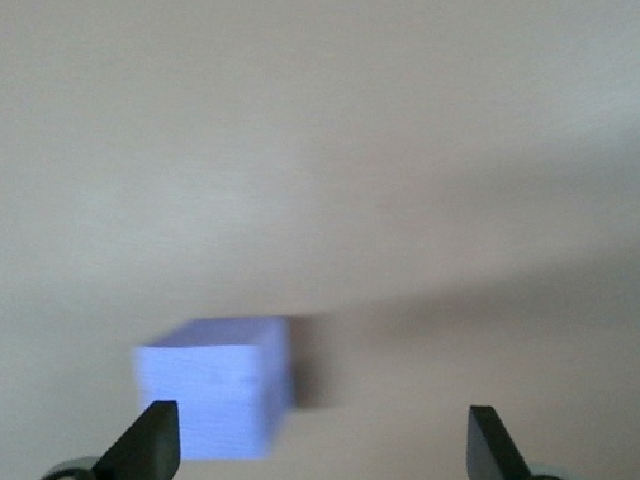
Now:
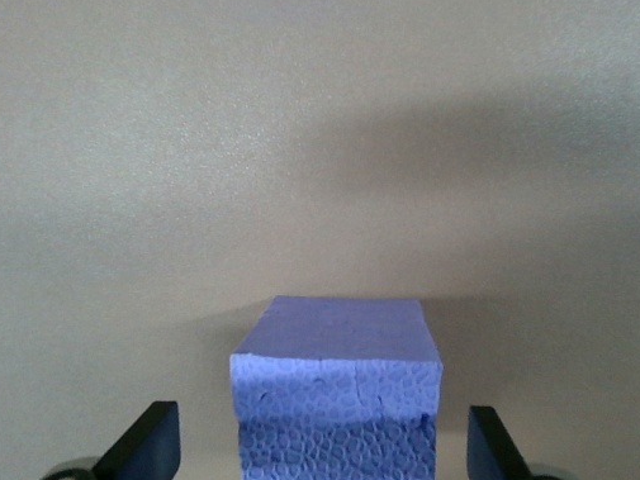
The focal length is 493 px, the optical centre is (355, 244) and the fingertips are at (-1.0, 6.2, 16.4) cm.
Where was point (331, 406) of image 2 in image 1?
[195, 376]
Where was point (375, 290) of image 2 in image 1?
[255, 311]
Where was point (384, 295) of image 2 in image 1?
[264, 314]
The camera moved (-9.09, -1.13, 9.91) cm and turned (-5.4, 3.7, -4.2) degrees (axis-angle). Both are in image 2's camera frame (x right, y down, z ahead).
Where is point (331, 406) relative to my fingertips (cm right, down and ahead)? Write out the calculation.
Same point in image 1: (195, 376)
Lens distortion: small
Without the rotation = (195, 376) rotated by (5.4, -3.7, 4.2) degrees = (155, 317)
Disparity in x = 155 − 331 = -176 px
Pixels from centre = 155 − 355 = -200 px
Depth = (focal length × move right − pixels from centre × move ahead) ÷ disparity = (493 × (-9.09) − (-200) × 9.91) ÷ (-176) = (-4481.37 − (-1982)) ÷ (-176) = -2499.37 ÷ (-176) = 14.2 cm
Right of the camera = (x − centre x) × depth ÷ focal length = (331 − 355) × 14.2 ÷ 493 = -0.7 cm
Down from the camera = (y − centre y) × depth ÷ focal length = (406 − 244) × 14.2 ÷ 493 = 4.7 cm
From the fingertips = (right, down, depth) − fingertips = (-0.7, 4.7, 14.2) − (-1.0, 6.2, 16.4) = (0.3, -1.5, -2.2) cm
If I closed now, would that point be between the fingertips? maybe
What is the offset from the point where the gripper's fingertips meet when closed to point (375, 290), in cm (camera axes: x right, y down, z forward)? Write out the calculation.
Same point in image 1: (255, 311)
Lens distortion: small
Without the rotation = (255, 311) rotated by (5.4, -3.7, 4.2) degrees = (219, 256)
Disparity in x = 219 − 375 = -156 px
Pixels from centre = 219 − 355 = -136 px
Depth = (focal length × move right − pixels from centre × move ahead) ÷ disparity = (493 × (-9.09) − (-136) × 9.91) ÷ (-156) = (-4481.37 − (-1347.76)) ÷ (-156) = -3133.61 ÷ (-156) = 20.1 cm
Right of the camera = (x − centre x) × depth ÷ focal length = (375 − 355) × 20.1 ÷ 493 = 0.8 cm
Down from the camera = (y − centre y) × depth ÷ focal length = (290 − 244) × 20.1 ÷ 493 = 1.9 cm
From the fingertips = (right, down, depth) − fingertips = (0.8, 1.9, 20.1) − (-1.0, 6.2, 16.4) = (1.8, -4.3, 3.7) cm
If I closed now, would that point be between the fingertips? no
